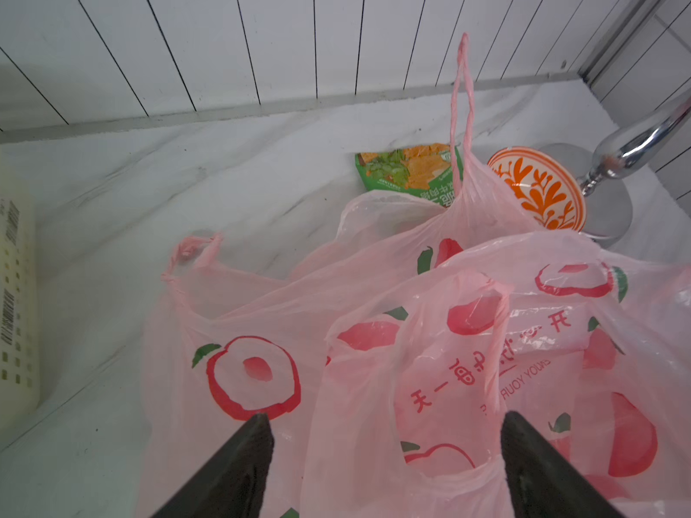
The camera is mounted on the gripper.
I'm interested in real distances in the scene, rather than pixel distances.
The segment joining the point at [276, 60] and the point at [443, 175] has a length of 24.3 cm.
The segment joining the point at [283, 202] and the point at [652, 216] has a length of 48.3 cm.
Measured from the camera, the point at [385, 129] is 36.7 cm away.
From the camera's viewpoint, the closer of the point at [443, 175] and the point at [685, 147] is the point at [443, 175].
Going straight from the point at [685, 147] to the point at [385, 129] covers 48.5 cm.
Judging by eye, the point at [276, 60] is 36.5 cm from the camera.
